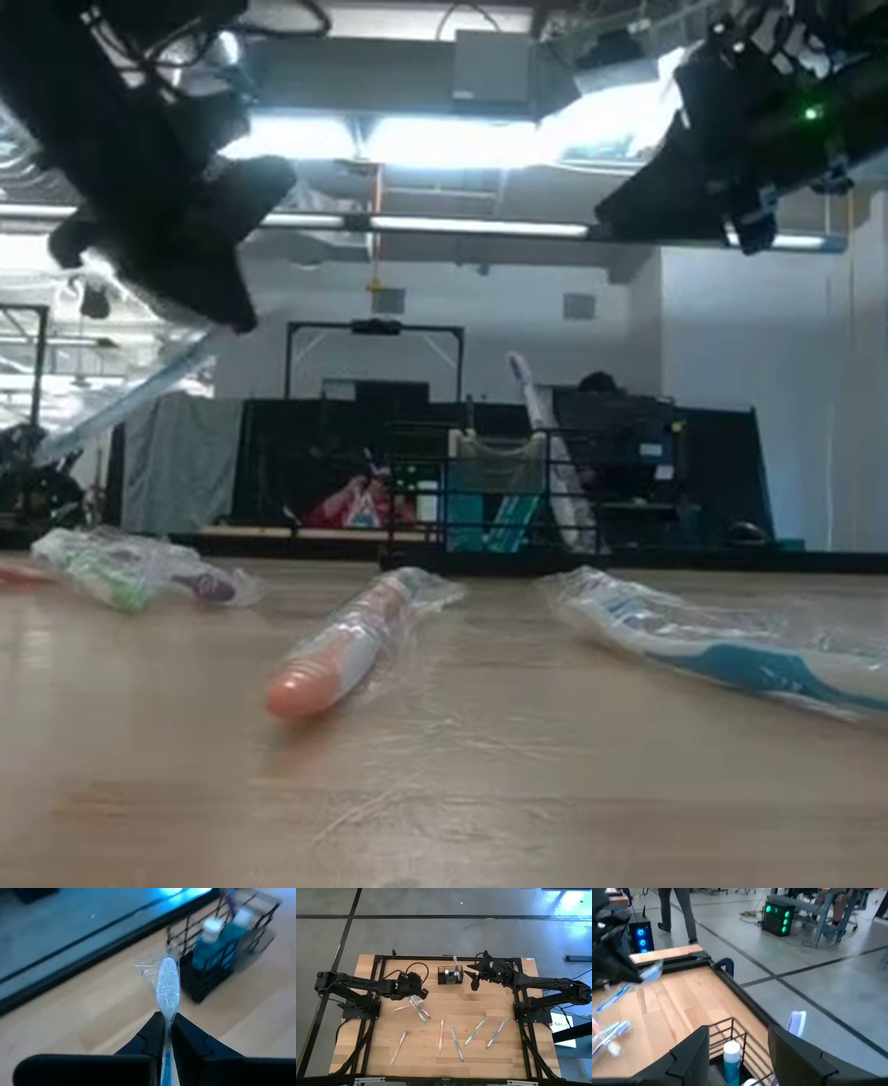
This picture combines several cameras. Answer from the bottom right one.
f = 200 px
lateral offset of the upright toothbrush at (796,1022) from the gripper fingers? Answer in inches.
It's 2.9 inches right.
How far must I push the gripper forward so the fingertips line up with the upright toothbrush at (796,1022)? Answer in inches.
Estimated 4.2 inches.
